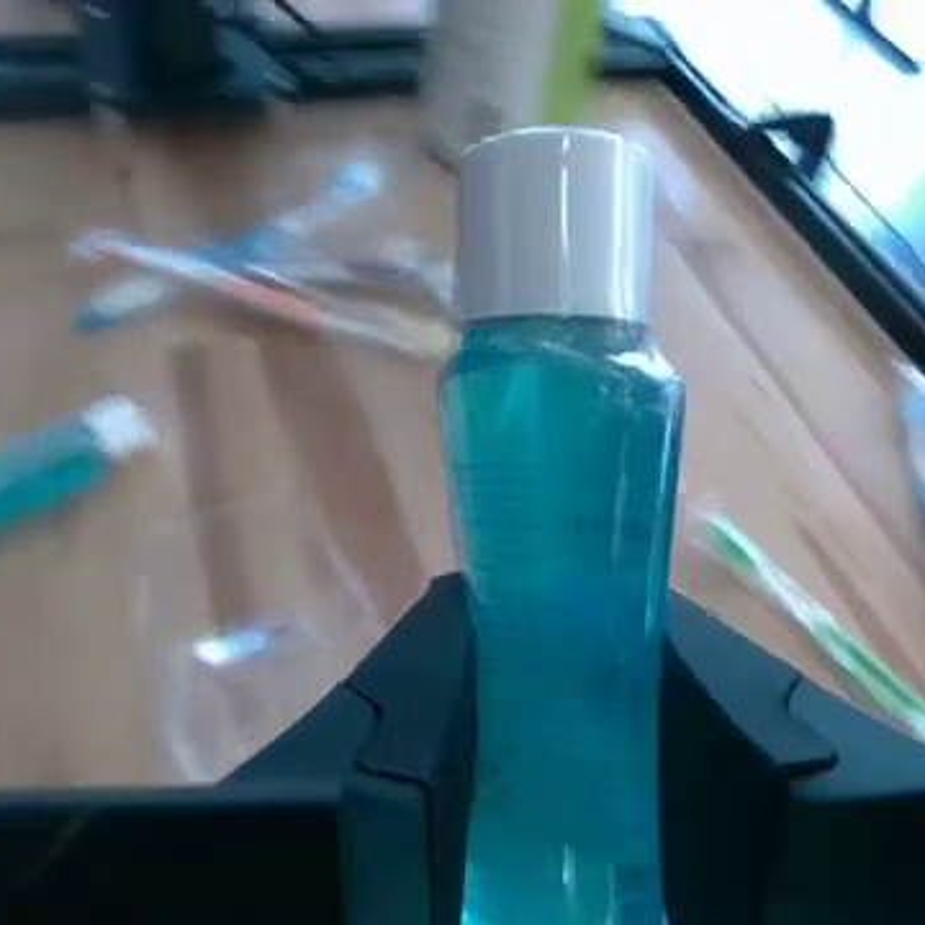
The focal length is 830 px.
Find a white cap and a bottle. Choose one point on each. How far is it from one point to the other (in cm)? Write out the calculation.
White cap: pixel (553, 258), depth ≈ 8.8 cm
Bottle: pixel (558, 399), depth ≈ 8.4 cm
Offset across the image ≈ 1.5 cm
Depth offset = 8.8 - 8.4 = 0.4 cm
Distance = √(offset across the image² + depth offset²) = √(1.5² + 0.4²) = 1.6 cm
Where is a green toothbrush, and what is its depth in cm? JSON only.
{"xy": [736, 551], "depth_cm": 37.4}
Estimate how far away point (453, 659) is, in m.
0.08
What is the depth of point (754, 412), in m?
0.44
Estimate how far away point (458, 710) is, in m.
0.07
